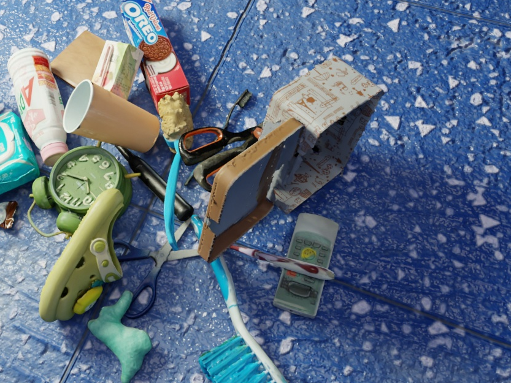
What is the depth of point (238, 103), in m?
0.837
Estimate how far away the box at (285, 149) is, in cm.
69.2
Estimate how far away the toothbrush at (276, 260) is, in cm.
73.2
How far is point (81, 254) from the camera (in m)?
0.677
